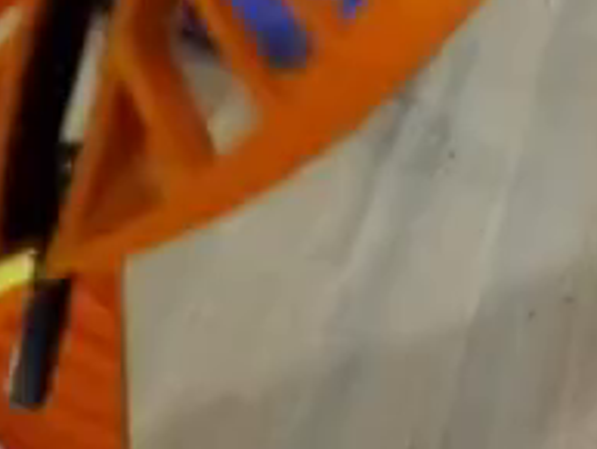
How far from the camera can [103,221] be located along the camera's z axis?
0.418 ft

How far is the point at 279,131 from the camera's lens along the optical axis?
12.1 cm

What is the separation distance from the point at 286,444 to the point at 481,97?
0.286 meters

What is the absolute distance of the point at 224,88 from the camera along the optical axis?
0.589m

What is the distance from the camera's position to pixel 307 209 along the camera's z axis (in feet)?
1.673

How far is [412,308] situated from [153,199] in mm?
345

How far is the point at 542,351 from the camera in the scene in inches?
17.88

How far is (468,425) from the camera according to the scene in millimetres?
413

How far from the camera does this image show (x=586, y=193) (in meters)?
0.554

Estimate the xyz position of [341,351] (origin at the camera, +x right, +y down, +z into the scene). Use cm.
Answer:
(1.5, 4.8, 43.5)

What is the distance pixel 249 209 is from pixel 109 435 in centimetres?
37.7

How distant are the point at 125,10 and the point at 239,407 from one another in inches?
11.55

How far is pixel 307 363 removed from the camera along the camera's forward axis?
1.396 feet

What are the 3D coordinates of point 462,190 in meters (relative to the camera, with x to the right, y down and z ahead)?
(0.074, -0.016, 0.540)

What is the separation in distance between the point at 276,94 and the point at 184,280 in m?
0.339

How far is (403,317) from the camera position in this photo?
458 millimetres

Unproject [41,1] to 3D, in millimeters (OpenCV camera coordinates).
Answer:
(-29, -25, 125)

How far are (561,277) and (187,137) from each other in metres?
0.393
